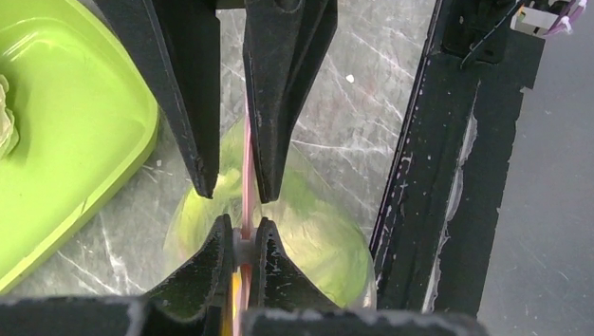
The spot at column 324, row 18 appears at a camera distance of 16.3cm.
Comparing the spot at column 43, row 113 and the spot at column 176, row 94, the more distant object is the spot at column 43, row 113.
Of the pair the spot at column 514, row 294 and the spot at column 192, row 40, the one farther out is the spot at column 514, row 294.
From the lens, the spot at column 151, row 121 is about 39.5cm away.
From where the picture was taken, the spot at column 467, row 80 is about 49.2cm away.
The spot at column 151, row 121 lies at a distance from the spot at column 324, row 18 of about 27.9cm.
